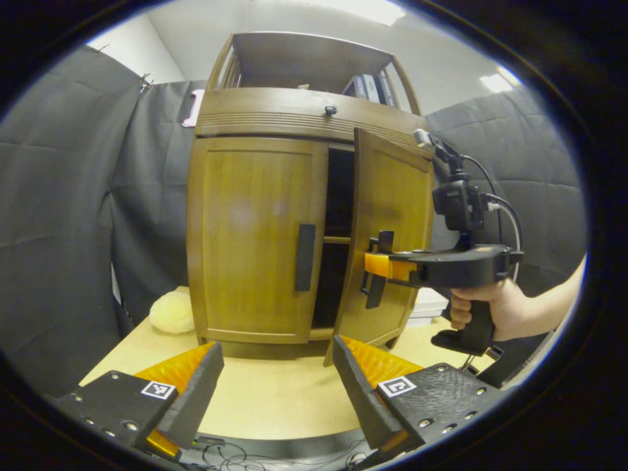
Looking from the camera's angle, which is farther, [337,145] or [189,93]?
[189,93]

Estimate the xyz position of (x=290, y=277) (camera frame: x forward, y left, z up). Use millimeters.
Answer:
(441, 48, -104)

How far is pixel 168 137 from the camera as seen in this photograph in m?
0.743

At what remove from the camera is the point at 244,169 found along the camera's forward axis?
0.384 metres

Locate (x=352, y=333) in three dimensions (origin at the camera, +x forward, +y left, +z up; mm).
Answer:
(375, -87, -221)

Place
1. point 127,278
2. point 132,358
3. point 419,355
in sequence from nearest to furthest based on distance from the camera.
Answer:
point 132,358 → point 419,355 → point 127,278

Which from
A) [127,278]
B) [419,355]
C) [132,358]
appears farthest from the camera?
[127,278]

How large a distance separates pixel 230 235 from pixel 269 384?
43.1cm

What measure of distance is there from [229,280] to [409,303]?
45.6 centimetres

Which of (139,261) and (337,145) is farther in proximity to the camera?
(139,261)

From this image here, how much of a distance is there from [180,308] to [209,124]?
1.921 ft

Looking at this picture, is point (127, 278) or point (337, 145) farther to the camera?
point (127, 278)

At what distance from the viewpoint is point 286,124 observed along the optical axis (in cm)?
39.1

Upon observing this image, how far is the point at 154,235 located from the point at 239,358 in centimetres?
74.4

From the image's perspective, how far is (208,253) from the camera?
15.50 inches

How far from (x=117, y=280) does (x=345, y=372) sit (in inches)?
47.34

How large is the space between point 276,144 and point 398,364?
43.7 centimetres

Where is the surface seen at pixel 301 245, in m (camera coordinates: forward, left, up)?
(0.405, 0.023, -0.022)

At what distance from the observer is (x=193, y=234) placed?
38.0cm

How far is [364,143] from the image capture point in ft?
1.042

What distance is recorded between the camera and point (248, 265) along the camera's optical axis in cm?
41.6

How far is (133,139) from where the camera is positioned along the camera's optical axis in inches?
25.95

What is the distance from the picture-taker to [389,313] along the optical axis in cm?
44.3
